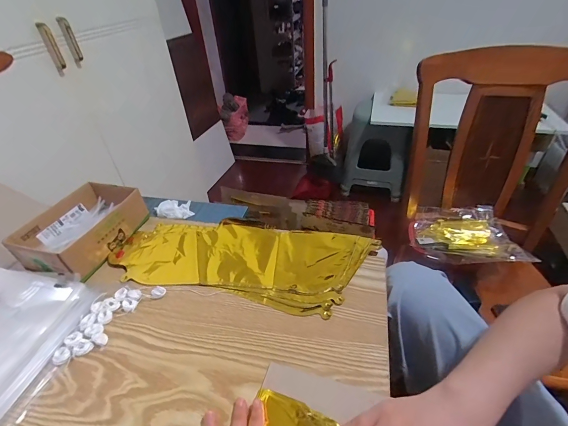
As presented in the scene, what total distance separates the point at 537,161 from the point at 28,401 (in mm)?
2830

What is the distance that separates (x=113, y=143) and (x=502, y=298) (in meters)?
1.77

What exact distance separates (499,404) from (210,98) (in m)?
2.65

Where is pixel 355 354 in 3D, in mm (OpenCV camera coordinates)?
(88, 176, 373)

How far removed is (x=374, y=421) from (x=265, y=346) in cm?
15.4

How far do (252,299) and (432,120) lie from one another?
145.3 centimetres

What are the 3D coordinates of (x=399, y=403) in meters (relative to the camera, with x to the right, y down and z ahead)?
(0.110, 0.181, 0.286)

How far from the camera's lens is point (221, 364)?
0.37 m

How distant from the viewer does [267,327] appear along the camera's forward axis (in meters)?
0.41

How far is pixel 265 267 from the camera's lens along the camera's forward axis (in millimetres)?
489

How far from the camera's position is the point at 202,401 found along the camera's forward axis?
13.46 inches

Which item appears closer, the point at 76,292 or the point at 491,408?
the point at 491,408

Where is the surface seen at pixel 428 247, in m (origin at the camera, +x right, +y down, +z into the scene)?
(0.414, 0.098, 0.860)

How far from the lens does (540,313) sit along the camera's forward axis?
343 mm

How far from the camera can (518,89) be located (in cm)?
86.4

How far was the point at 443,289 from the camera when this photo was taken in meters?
0.46

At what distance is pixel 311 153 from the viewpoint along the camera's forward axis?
212.1cm

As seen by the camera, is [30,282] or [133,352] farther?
[30,282]

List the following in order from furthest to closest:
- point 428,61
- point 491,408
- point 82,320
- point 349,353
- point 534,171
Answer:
point 534,171
point 428,61
point 82,320
point 349,353
point 491,408

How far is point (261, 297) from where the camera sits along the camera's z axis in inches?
17.68

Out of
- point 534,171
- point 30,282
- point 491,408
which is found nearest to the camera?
point 491,408

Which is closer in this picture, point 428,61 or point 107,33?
point 428,61

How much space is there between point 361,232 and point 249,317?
0.48 meters
